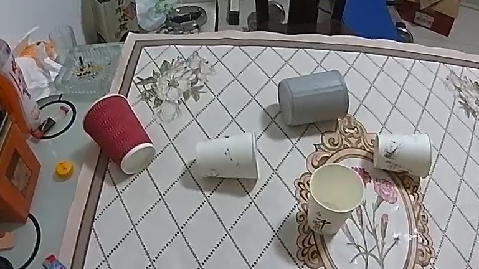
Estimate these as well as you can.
- Once the picture is rotated 180 degrees, which would have the larger top-origin y pixel value, the cream paper cup @ (332, 197) or the red ribbed cup @ (118, 133)?
- The red ribbed cup
- Rotating the picture 90 degrees counterclockwise, which would sit farther right, the red ribbed cup @ (118, 133) or the cream paper cup @ (332, 197)?
- The cream paper cup
- If the wrist camera were aimed at the cream paper cup @ (332, 197), which way should it pan to aim at the red ribbed cup @ (118, 133), left or right?
- Left
- If y increases upward from the bottom of the image, is the y of the grey cup @ (312, 96) minus the y of the white cup @ (226, 155) negative or positive?
- Positive
- Of two statements, 'the orange box @ (4, 172) is left of the centre' and 'the orange box @ (4, 172) is right of the centre', which is false, the first or the second?
- The second
- Would taping a card over the right half of the image leave the red ribbed cup @ (118, 133) mostly uncovered?
- Yes
